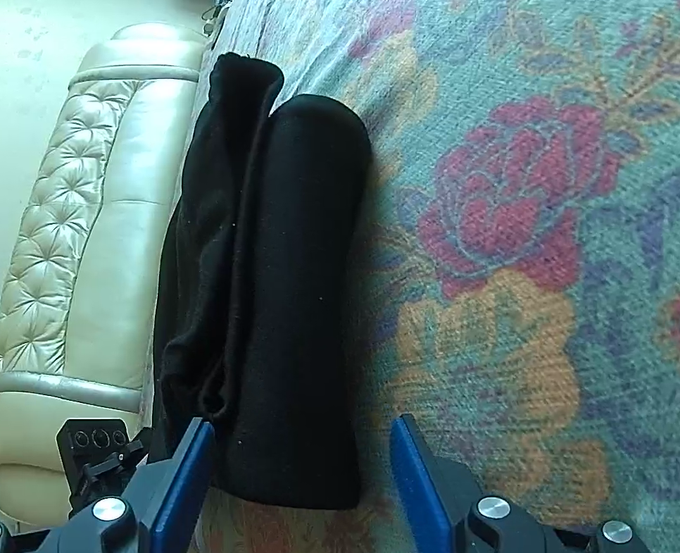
<question>what depth is the bedspread at pixel (621, 213) at
[millimeters]</question>
<answer>69 millimeters</answer>
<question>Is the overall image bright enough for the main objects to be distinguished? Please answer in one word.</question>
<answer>Yes</answer>
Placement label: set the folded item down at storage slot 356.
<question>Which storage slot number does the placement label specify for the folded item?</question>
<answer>Slot 356</answer>
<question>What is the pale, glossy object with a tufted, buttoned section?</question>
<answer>It appears to be a padded, leather-like headboard.</answer>
<question>how far the spot at pixel (283, 296) from the cream leather headboard at pixel (79, 256)
[millimeters]</question>
<answer>1393 millimeters</answer>
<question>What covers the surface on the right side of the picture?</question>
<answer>A floral-patterned fabric</answer>
<question>Compare the depth of the cream leather headboard at pixel (79, 256) and the spot at pixel (283, 296); which is closer to the camera?</question>
<answer>The spot at pixel (283, 296)</answer>
